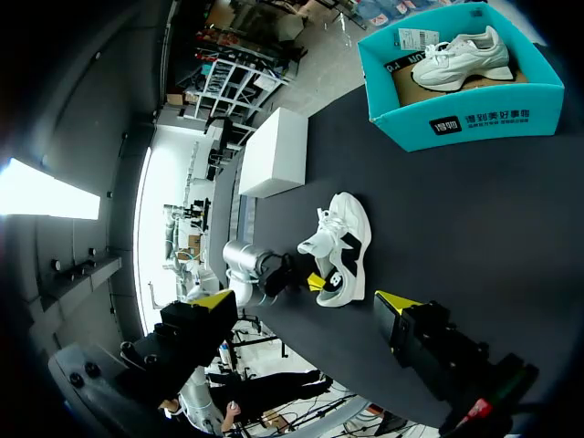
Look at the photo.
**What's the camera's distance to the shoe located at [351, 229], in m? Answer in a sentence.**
In camera coordinates, the shoe located at [351, 229] has a depth of 0.451 metres.

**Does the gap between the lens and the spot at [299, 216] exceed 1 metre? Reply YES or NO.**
NO

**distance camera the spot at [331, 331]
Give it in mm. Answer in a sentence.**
The range from the camera to the spot at [331, 331] is 528 millimetres.

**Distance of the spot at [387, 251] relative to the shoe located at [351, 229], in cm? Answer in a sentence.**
The segment joining the shoe located at [351, 229] and the spot at [387, 251] has a length of 10.1 centimetres.

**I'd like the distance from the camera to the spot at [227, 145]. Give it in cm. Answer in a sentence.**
The spot at [227, 145] sits 341.8 centimetres from the camera.

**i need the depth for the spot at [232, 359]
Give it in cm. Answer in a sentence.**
From the lens, the spot at [232, 359] is about 161.8 centimetres away.

